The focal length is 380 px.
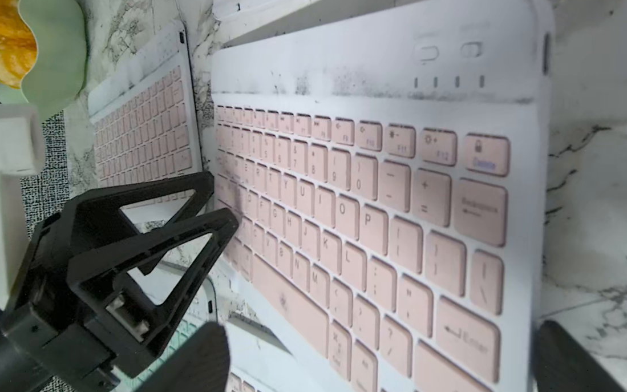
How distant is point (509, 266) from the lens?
9.6 cm

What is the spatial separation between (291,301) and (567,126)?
0.146 metres

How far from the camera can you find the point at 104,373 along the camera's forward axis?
0.724 feet

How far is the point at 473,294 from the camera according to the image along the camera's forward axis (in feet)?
0.347

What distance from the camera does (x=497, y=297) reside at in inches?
3.93

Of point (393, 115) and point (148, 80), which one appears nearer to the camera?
point (393, 115)

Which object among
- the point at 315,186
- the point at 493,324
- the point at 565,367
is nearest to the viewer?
the point at 565,367

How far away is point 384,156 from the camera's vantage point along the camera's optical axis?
13.3cm

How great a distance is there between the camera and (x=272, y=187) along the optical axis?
212 mm

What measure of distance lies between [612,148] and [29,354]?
0.248 m

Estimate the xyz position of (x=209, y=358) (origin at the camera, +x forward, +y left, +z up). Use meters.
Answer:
(0.099, 0.022, -0.033)

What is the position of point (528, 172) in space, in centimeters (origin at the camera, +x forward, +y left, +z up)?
(8.9, -5.4, 0.5)

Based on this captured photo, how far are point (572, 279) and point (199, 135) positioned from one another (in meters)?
0.280

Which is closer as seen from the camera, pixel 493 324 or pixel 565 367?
pixel 565 367

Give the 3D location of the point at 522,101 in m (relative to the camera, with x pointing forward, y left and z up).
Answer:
(0.087, -0.053, 0.022)

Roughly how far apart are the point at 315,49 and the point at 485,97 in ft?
0.296

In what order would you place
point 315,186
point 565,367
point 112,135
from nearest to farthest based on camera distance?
point 565,367, point 315,186, point 112,135

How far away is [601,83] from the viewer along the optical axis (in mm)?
107

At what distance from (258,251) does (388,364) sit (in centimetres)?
10.9

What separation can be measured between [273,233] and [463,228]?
124 mm

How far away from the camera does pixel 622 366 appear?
0.390 ft

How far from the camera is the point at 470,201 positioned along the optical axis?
0.104 metres

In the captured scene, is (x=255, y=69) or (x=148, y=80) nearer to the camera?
(x=255, y=69)
